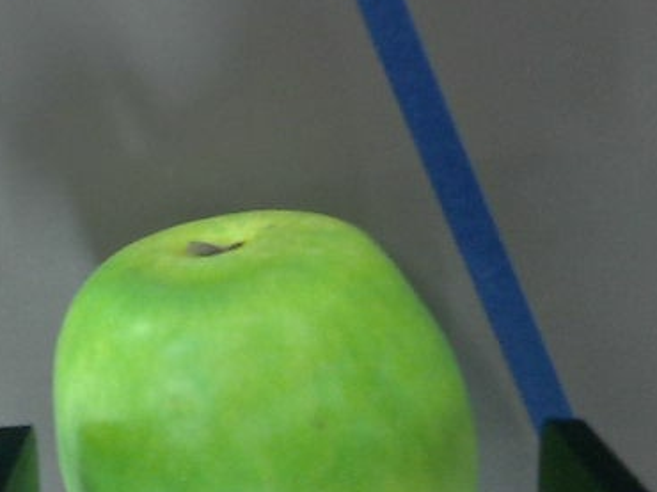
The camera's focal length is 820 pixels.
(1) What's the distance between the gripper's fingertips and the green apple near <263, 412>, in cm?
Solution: 2.4 cm from the fingertips.
